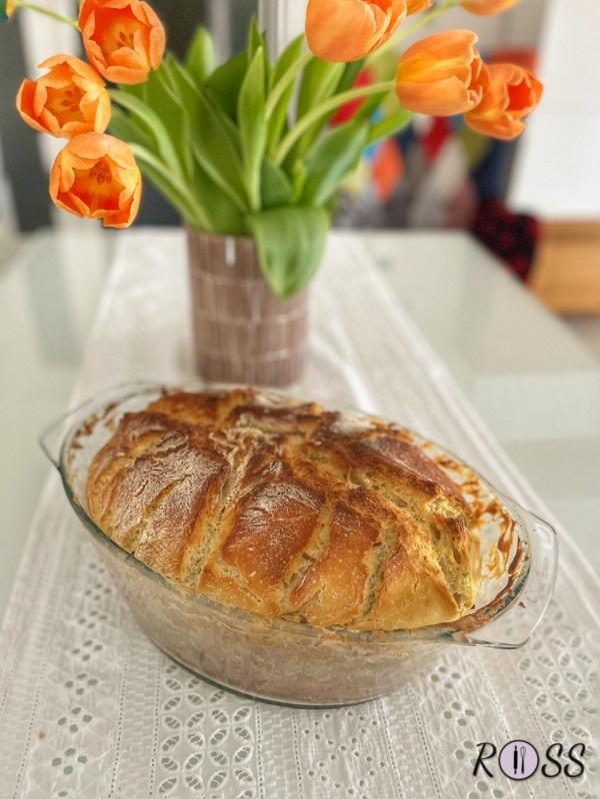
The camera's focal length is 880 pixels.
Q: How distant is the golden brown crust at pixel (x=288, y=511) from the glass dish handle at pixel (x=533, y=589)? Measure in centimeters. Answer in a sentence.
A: The direct distance between the glass dish handle at pixel (x=533, y=589) and the golden brown crust at pixel (x=288, y=511) works out to 15.9 centimeters.
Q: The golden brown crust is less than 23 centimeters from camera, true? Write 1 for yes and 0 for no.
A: 0
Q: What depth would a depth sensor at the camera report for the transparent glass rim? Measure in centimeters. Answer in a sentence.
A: The camera sees the transparent glass rim at a depth of 50.5 centimeters.
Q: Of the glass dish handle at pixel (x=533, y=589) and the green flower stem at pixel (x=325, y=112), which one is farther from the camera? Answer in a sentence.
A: Seen from the camera, of the green flower stem at pixel (x=325, y=112) and the glass dish handle at pixel (x=533, y=589) the further one is the green flower stem.
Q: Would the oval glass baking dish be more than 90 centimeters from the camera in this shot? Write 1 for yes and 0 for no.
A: 0
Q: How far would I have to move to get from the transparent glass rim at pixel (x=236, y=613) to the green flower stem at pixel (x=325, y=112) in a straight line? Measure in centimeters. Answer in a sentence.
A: Going straight from the transparent glass rim at pixel (x=236, y=613) to the green flower stem at pixel (x=325, y=112) covers 40.7 centimeters.
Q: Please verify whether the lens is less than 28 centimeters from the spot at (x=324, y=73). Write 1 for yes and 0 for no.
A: 0
